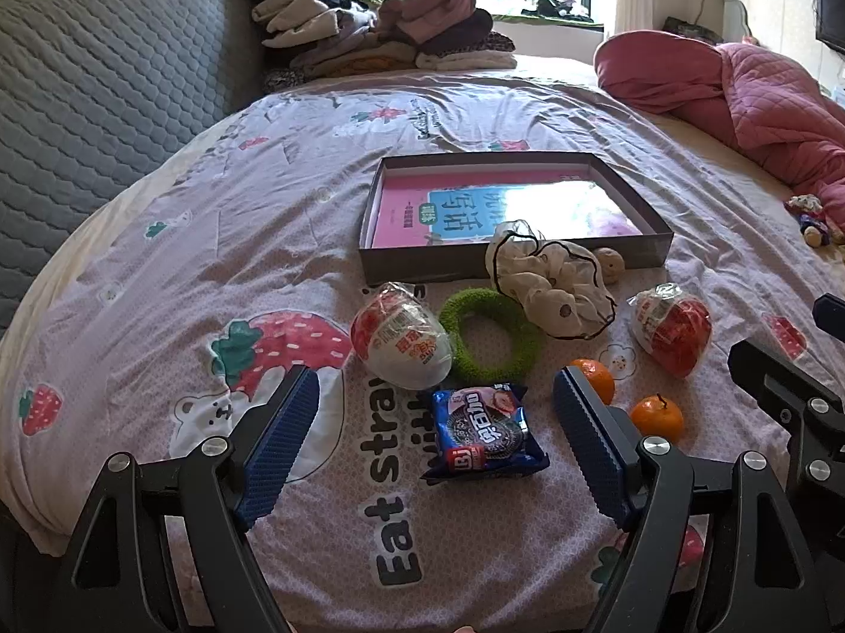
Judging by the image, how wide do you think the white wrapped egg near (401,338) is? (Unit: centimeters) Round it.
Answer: About 7 cm, judging by the image.
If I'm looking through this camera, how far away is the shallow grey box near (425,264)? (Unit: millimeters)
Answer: I'd say 314 mm.
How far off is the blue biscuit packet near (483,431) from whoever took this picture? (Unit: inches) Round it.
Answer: Around 7 in.
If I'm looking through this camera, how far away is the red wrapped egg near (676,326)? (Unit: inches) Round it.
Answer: 8 in, roughly.
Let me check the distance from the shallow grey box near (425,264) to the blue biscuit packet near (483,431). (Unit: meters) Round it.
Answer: Approximately 0.16 m.
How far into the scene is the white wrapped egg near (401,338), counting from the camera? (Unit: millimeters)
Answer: 212 mm, roughly.
